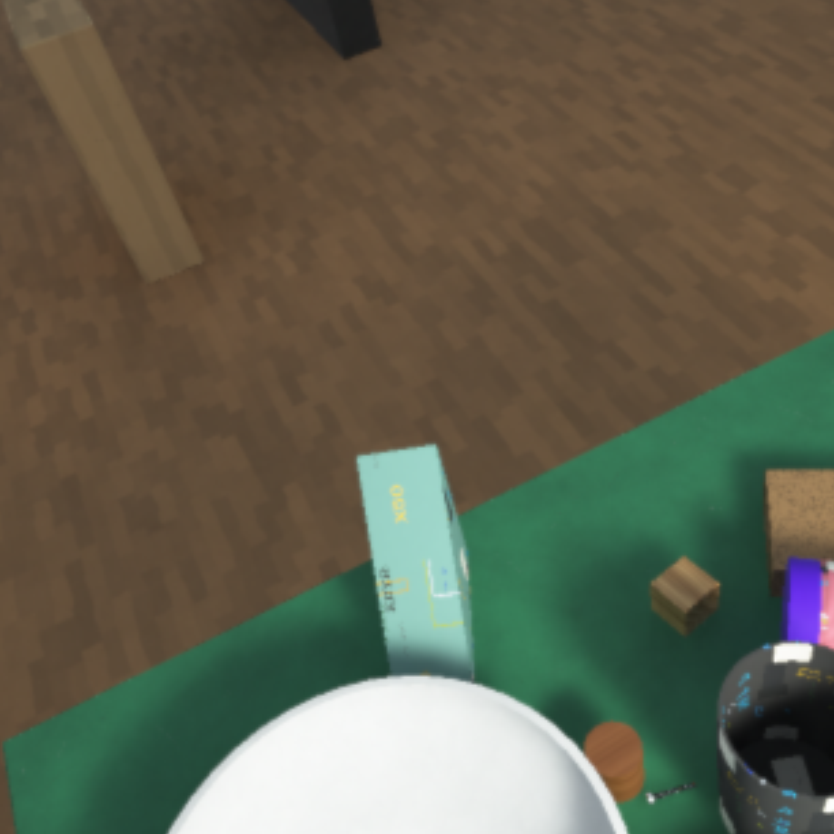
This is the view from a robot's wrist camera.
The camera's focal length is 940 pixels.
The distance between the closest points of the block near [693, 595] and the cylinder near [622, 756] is 3 inches.
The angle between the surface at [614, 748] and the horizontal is 0 deg.
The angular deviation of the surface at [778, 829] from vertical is 2 deg.
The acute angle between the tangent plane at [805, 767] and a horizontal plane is 0 deg.
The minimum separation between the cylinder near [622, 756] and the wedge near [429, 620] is 3 inches.
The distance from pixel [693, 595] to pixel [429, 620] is 6 inches.
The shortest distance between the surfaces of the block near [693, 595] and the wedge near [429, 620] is 4 inches.
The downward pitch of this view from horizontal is 44 deg.
